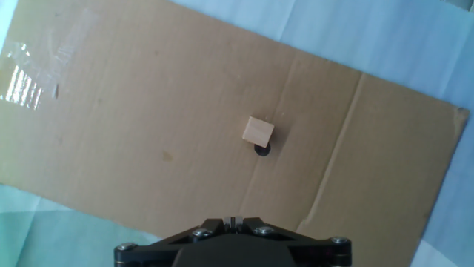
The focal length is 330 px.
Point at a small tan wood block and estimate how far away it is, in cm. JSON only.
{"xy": [259, 129], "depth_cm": 39.6}
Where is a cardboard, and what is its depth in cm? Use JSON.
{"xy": [155, 78], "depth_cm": 42.0}
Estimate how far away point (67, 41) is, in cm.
41.7
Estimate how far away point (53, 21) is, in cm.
41.5
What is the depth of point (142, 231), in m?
0.43
